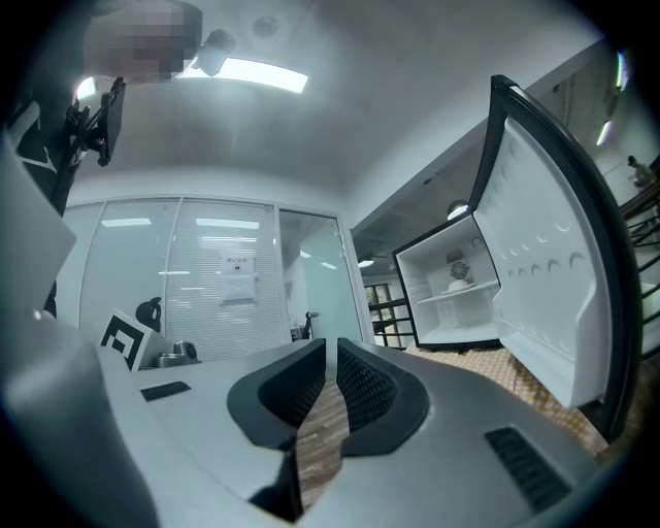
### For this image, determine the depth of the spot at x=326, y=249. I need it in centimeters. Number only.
210.8

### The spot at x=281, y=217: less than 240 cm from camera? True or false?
true

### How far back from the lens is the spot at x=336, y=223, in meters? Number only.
2.303

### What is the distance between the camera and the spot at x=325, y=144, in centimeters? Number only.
217.5

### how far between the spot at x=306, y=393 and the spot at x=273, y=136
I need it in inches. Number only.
109.1

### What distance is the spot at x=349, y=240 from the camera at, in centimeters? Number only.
222.2

